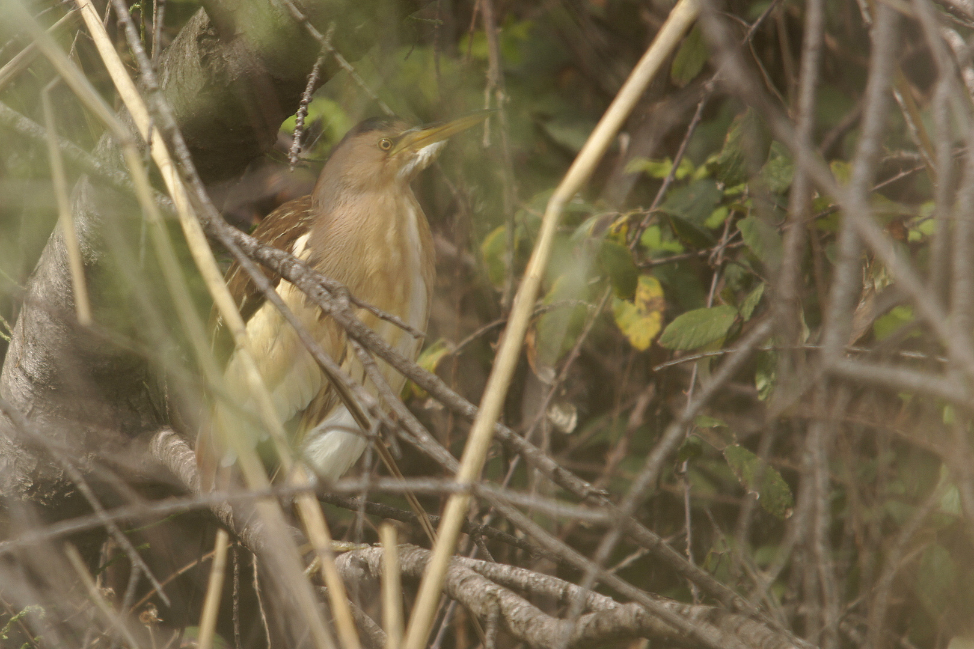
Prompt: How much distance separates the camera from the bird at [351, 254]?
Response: 62.2 cm, roughly.

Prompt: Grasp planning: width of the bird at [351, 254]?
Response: 11.6 cm

